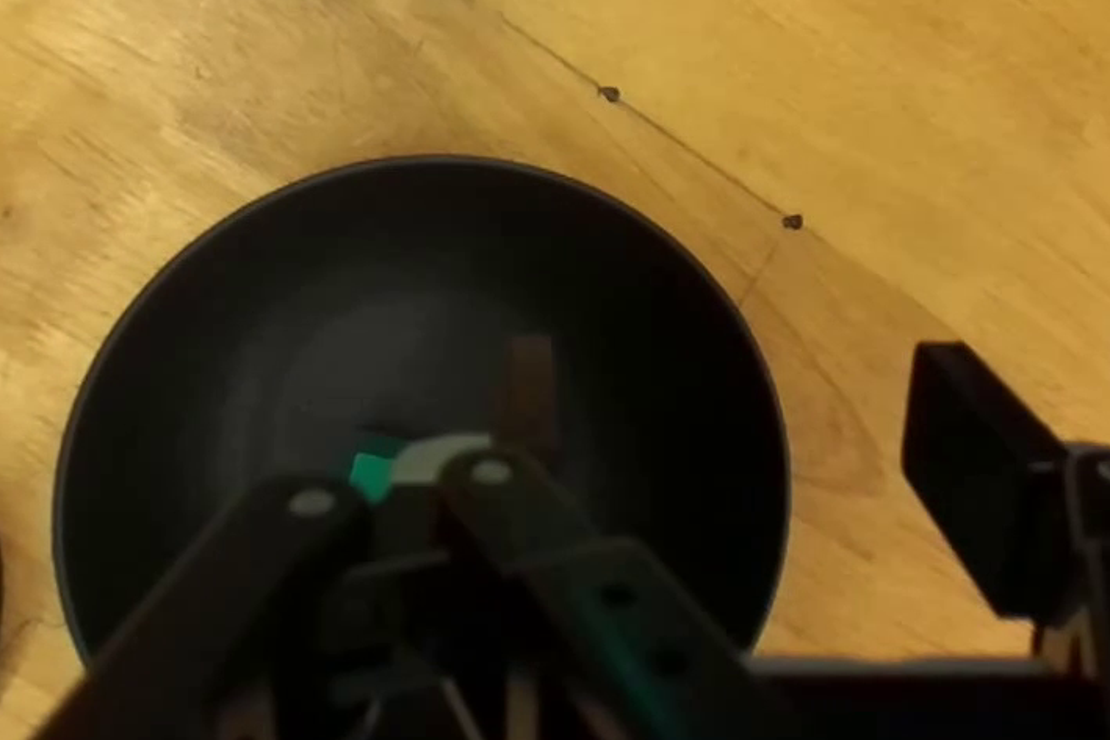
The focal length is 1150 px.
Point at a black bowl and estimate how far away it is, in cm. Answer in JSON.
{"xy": [313, 340], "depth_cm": 31.5}
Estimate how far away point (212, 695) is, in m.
0.089
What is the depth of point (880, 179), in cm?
35.0
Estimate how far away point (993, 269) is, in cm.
35.8
